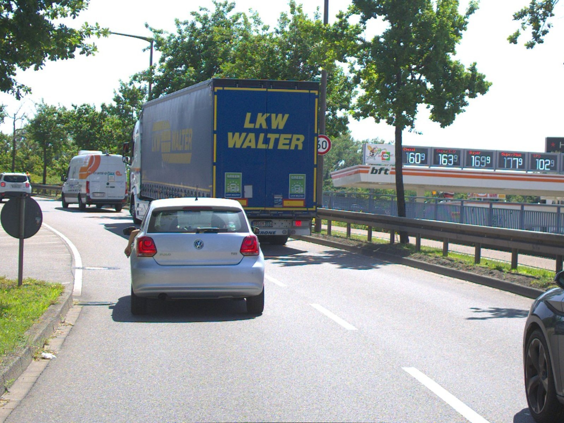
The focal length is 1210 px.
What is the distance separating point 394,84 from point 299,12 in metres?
12.5

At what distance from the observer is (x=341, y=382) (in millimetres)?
9828

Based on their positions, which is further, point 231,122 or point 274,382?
point 231,122

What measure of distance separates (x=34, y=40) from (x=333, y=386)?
7349 mm

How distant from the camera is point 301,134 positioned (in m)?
28.4

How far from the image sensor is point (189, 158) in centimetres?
3325

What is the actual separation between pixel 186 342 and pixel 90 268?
35.1 ft

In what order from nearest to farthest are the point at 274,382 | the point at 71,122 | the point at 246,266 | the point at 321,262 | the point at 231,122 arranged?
the point at 274,382 < the point at 246,266 < the point at 321,262 < the point at 231,122 < the point at 71,122

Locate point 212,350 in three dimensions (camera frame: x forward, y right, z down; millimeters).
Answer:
(11768, -683, 1349)

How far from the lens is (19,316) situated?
43.7 feet

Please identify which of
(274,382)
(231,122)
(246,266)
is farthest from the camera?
(231,122)

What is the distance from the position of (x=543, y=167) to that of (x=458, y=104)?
33.9m

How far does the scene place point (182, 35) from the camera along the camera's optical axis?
2055 inches

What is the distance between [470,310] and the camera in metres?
15.9

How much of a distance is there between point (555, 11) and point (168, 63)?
121 feet

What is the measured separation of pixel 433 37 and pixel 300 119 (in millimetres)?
3838

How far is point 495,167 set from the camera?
61.3 metres

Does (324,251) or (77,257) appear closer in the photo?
(77,257)

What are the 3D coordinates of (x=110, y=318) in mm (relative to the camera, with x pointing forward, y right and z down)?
(14772, -2099, 1305)

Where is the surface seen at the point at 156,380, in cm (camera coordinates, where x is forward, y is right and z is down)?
(993, -103, 138)

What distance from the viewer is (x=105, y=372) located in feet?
33.5

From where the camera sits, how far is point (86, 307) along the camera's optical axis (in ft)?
52.6

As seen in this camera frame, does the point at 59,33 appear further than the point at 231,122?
No
